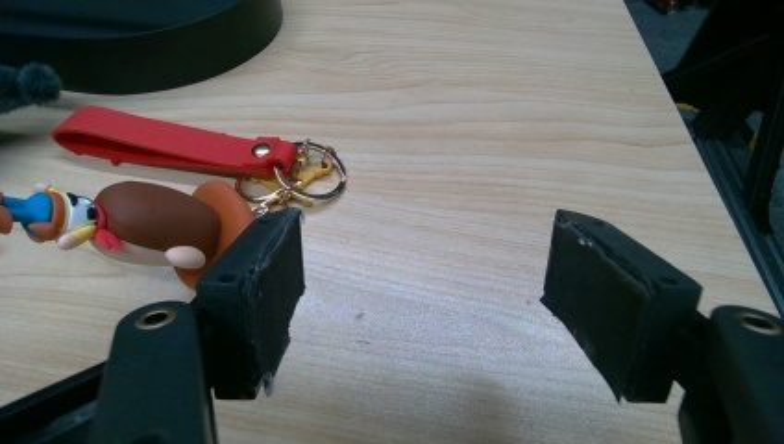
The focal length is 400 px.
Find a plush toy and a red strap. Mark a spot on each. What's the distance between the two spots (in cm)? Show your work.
Plush toy: pixel (30, 86), depth ≈ 16.9 cm
Red strap: pixel (104, 134), depth ≈ 16.6 cm
Gap in the image plane ≈ 4.0 cm
Depth gap = 16.9 − 16.6 = 0.3 cm
Straight-line distance = √(gap in the image plane² + depth gap²) = √(4.0² + 0.3²) = 4.0 cm
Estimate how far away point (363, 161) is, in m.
0.178
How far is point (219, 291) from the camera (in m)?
0.065
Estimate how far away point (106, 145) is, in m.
0.172
